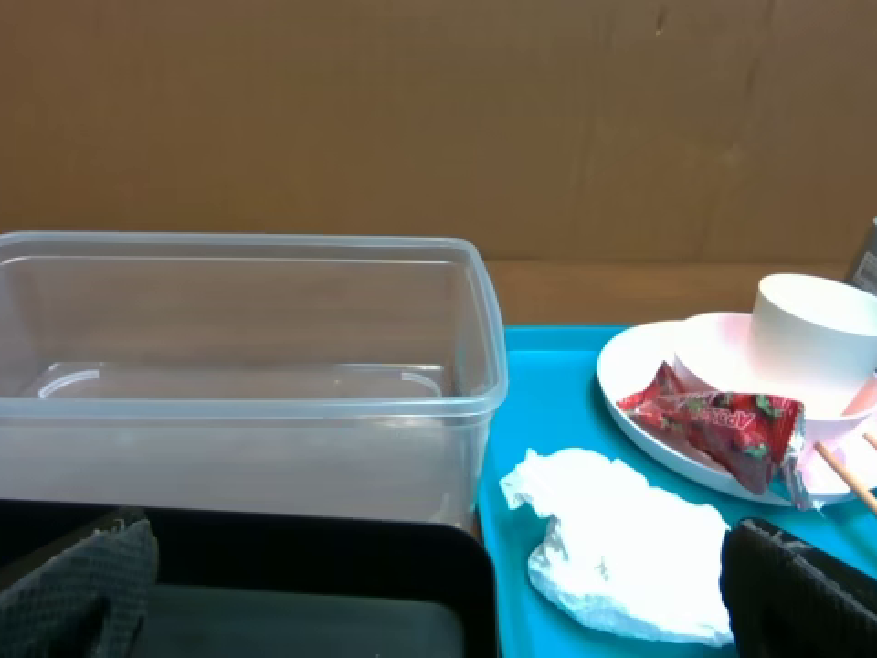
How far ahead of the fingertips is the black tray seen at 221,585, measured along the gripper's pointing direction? Approximately 4.8 inches.
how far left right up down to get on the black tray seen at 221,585 4.0 inches to the left; 6.0 inches down.
